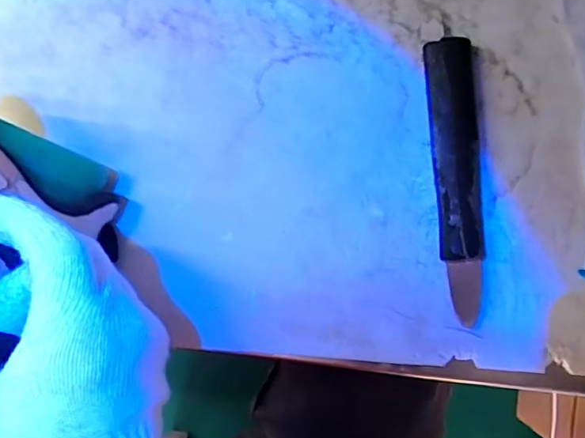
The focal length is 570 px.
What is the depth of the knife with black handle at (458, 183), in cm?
33.8
